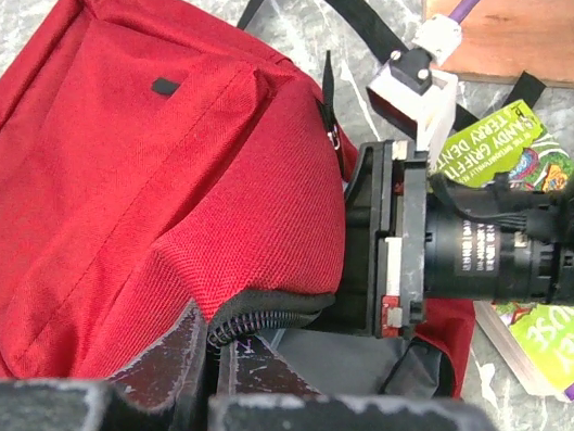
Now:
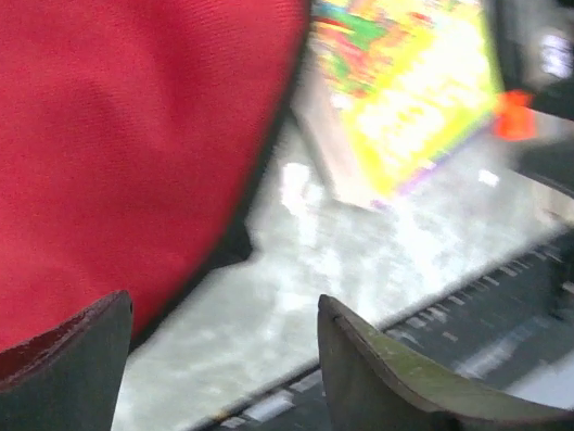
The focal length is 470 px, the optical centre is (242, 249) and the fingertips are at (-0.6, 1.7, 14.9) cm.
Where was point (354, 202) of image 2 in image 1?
[545, 395]
